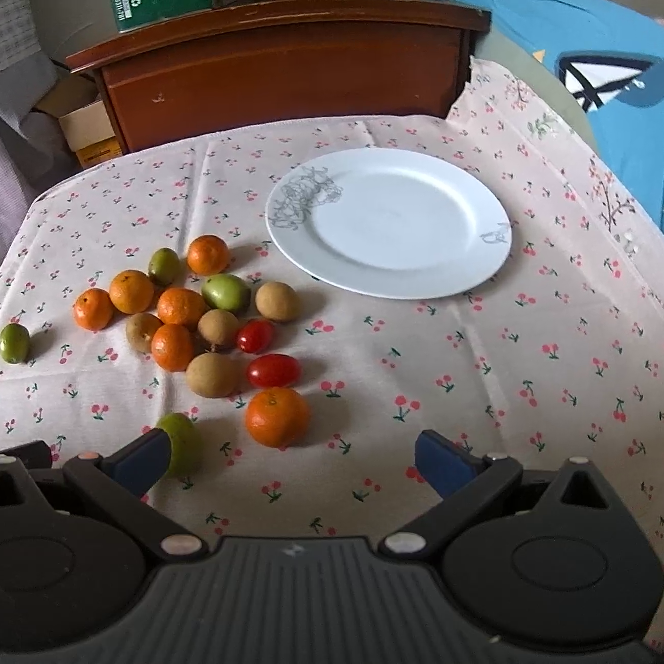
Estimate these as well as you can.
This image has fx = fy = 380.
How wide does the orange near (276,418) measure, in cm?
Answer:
3.4 cm
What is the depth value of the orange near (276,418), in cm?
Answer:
19.1 cm
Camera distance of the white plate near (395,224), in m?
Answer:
0.297 m
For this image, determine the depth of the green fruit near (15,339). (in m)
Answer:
0.246 m
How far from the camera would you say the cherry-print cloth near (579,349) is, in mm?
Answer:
214 mm
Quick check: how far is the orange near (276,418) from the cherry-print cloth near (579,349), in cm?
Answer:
21.6 cm
